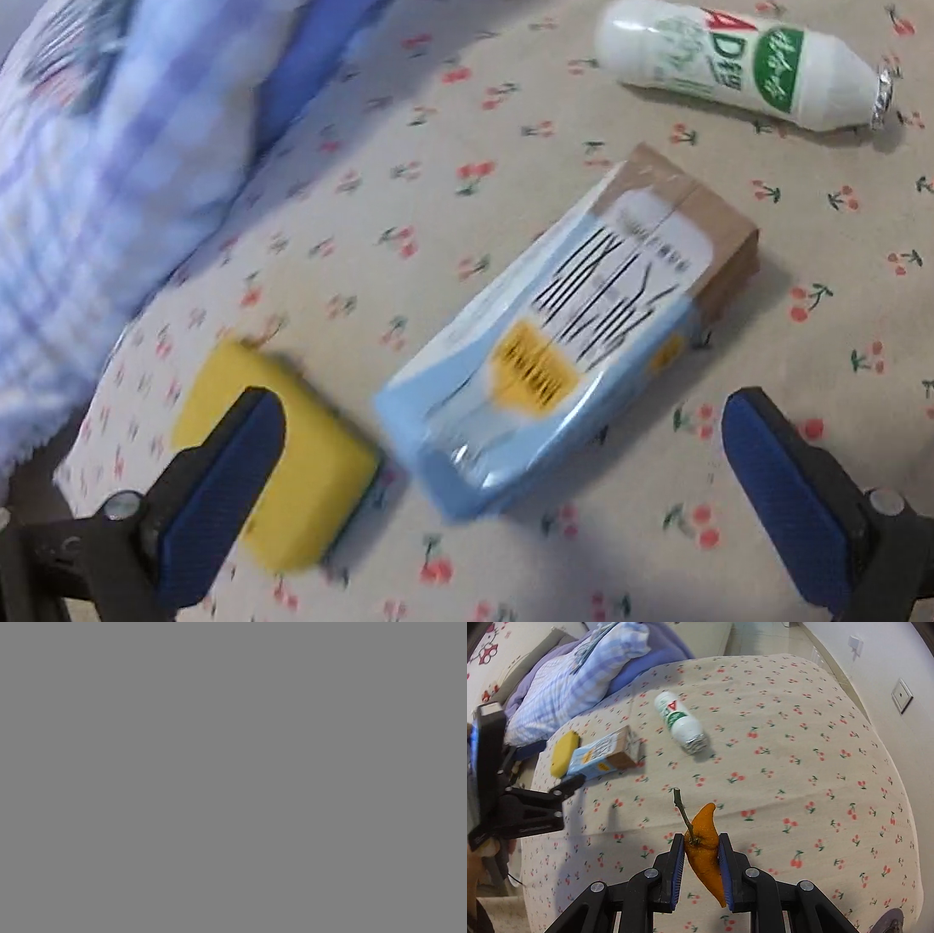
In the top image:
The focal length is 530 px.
the blue-and-brown carton near <568, 342> physical width	5 cm.
